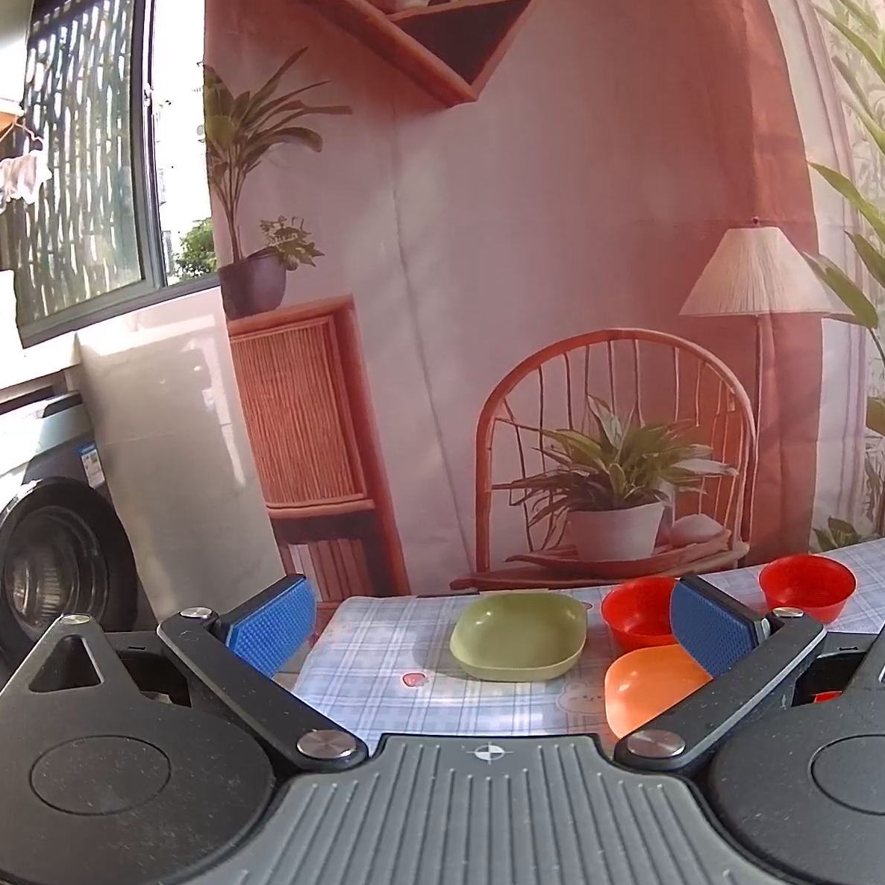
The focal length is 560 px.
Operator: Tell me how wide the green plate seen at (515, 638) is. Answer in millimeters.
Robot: 153
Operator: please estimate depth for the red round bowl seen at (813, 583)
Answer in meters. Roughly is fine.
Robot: 0.59
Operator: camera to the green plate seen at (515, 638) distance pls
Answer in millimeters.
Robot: 633
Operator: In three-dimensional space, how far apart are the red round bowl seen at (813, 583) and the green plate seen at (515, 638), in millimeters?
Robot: 373
